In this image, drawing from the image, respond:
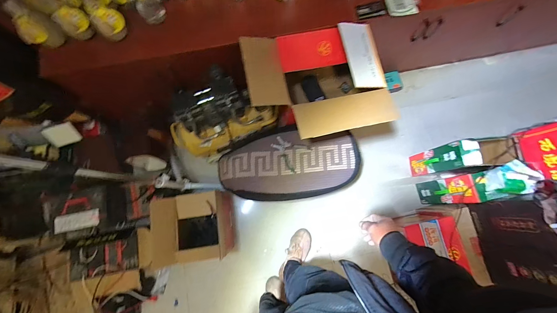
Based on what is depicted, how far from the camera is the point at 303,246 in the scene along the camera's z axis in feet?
4.187

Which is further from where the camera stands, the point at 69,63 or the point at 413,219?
the point at 413,219

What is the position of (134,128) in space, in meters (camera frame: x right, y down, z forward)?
(-0.723, -0.139, 1.199)

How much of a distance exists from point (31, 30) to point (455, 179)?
174.2 cm

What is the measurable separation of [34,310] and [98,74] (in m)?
1.125

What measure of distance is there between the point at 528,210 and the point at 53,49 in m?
1.794

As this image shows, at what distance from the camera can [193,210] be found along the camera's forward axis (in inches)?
44.59

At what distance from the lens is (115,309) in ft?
3.944

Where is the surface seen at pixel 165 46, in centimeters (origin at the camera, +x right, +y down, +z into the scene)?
(-45.4, -44.3, 95.9)

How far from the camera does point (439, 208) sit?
1243 millimetres

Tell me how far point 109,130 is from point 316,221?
3.965 feet

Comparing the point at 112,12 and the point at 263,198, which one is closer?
the point at 112,12

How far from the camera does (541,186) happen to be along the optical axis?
3.003 feet

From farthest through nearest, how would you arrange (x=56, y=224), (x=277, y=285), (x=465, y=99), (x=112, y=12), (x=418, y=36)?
(x=465, y=99) → (x=277, y=285) → (x=418, y=36) → (x=56, y=224) → (x=112, y=12)

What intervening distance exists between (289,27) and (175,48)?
18.83 inches

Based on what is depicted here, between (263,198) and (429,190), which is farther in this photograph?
(429,190)

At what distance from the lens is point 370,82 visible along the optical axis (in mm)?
887

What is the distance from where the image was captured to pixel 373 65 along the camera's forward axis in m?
0.897

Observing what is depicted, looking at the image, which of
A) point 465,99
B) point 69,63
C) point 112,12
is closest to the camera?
point 112,12

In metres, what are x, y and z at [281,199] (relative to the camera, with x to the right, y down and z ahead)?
(0.012, 0.195, 1.092)

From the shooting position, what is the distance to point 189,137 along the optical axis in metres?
1.185

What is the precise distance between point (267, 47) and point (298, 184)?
1.849ft

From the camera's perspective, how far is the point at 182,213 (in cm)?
110.5
